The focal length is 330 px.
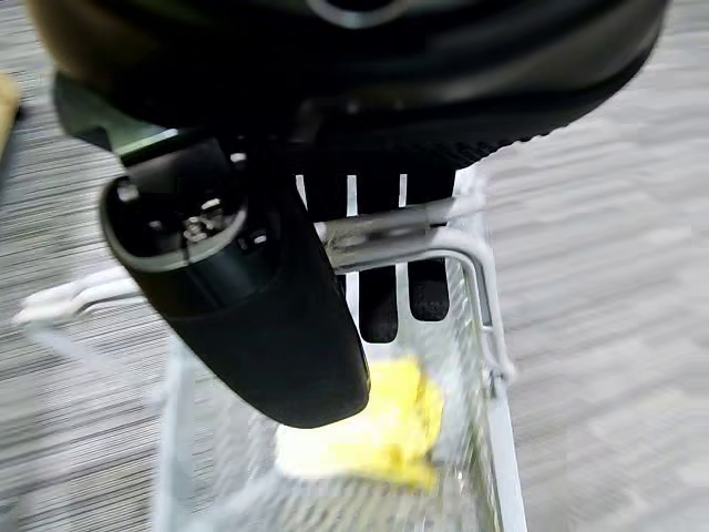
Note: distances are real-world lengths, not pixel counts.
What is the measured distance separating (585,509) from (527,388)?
0.186 meters

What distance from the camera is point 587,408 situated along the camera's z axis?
58.4cm

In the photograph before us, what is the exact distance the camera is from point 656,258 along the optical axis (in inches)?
29.08

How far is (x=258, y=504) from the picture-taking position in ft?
0.892

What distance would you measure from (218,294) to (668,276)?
0.962 m

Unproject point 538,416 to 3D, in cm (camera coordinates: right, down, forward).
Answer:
(31.9, 24.1, 57.8)

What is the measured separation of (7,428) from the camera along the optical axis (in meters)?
0.567

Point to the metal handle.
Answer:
[411, 227]

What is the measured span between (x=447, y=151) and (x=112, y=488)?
709mm

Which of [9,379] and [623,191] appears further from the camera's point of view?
[623,191]

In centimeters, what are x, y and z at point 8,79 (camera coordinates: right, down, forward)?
(-117.6, -67.0, 110.5)

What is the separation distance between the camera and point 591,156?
0.906 meters

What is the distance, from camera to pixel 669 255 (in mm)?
744

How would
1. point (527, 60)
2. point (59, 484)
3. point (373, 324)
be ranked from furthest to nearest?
point (59, 484) > point (373, 324) > point (527, 60)

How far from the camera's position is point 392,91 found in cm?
4.7

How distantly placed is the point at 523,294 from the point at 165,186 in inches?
29.49

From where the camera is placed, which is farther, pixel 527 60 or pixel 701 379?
pixel 701 379

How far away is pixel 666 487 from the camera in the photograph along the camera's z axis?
0.522 metres
